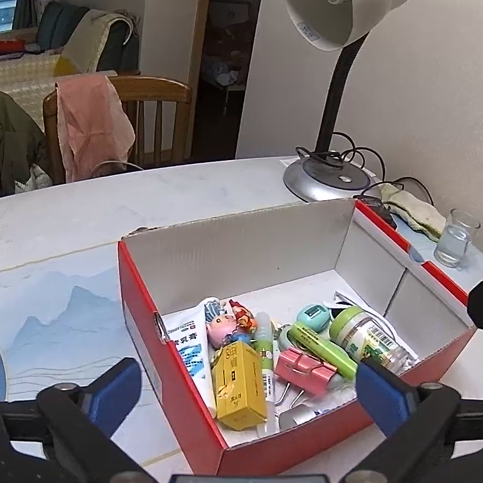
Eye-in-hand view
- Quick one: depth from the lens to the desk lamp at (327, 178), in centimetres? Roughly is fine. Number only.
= 68
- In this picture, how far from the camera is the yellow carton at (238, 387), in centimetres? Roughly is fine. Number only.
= 32
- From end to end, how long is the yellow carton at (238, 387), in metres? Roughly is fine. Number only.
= 0.08
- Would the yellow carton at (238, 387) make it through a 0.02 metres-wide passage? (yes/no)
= No
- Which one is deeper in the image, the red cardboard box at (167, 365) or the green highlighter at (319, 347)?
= green highlighter
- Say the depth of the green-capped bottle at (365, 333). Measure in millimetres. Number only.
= 388
